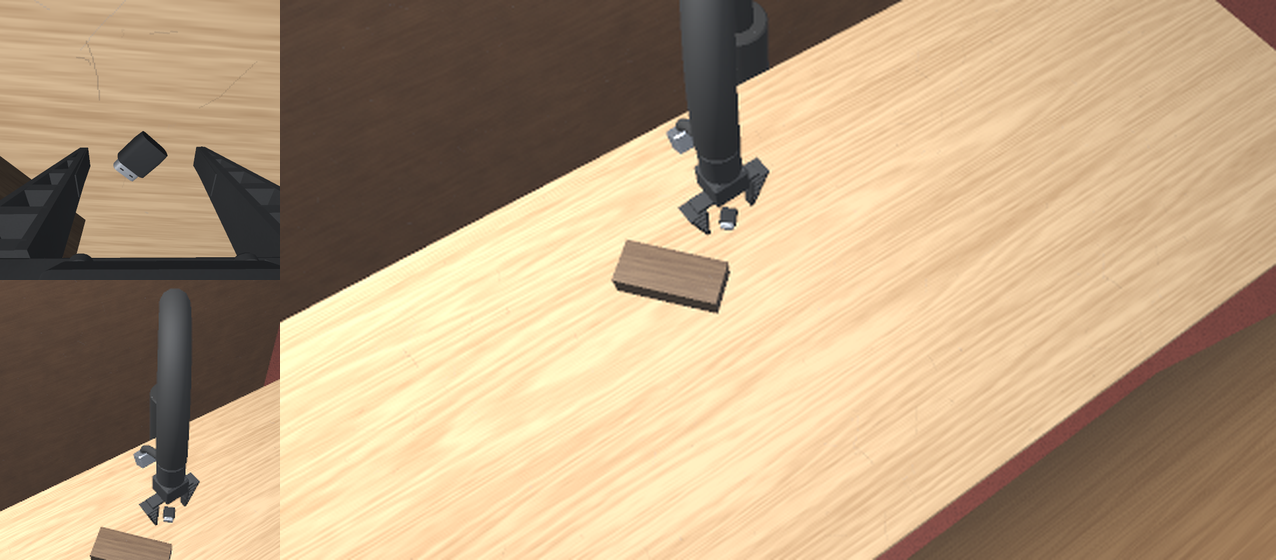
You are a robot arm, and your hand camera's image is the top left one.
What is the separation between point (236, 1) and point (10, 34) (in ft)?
0.340

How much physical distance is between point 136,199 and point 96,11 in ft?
0.377

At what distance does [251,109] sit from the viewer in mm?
105

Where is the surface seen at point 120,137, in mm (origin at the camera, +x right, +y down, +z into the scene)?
(-12, -2, 109)

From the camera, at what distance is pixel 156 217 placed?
14.1 centimetres

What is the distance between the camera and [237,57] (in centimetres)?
9.2

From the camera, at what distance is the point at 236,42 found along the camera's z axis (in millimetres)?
89

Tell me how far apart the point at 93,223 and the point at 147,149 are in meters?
0.083

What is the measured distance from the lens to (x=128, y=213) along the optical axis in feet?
0.451

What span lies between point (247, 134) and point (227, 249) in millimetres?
111

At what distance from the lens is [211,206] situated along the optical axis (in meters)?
0.137

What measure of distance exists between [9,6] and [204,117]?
0.359ft

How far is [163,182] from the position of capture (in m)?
0.125

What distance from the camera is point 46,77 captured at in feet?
0.299

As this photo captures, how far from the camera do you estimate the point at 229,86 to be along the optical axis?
0.098 metres

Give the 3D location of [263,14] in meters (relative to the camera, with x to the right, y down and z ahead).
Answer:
(0.055, -0.056, 0.085)

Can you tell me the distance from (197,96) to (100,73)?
0.053m

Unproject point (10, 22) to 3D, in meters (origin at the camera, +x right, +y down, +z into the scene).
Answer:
(-0.060, -0.054, 0.080)
